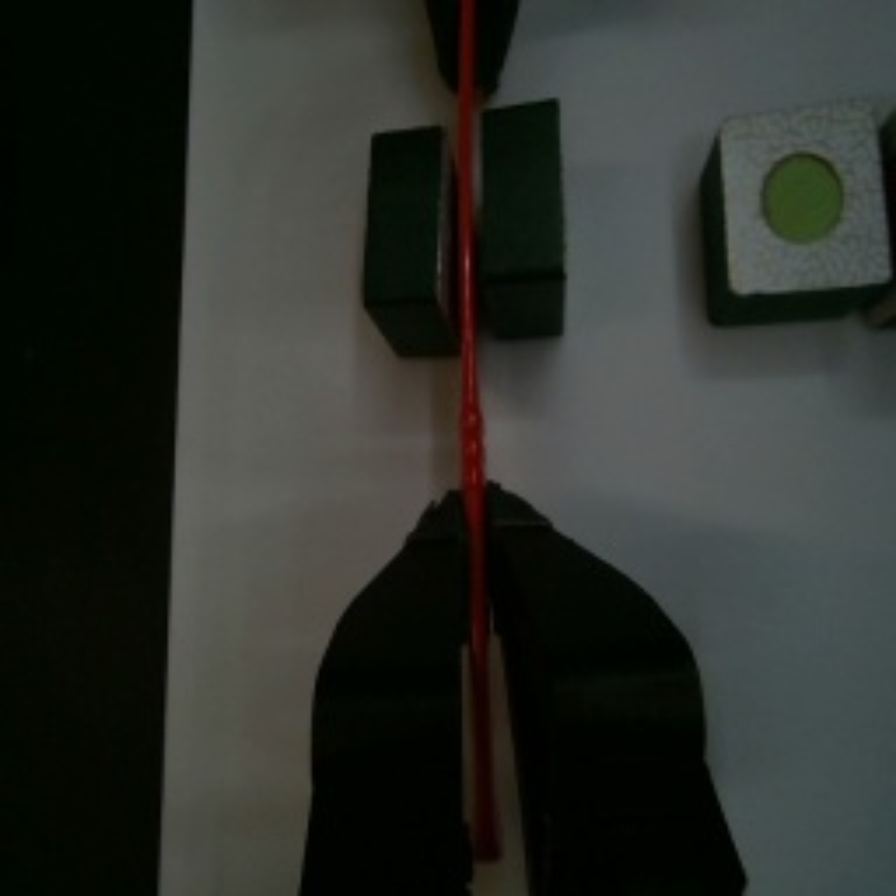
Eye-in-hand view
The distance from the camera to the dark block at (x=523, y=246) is 12 centimetres.
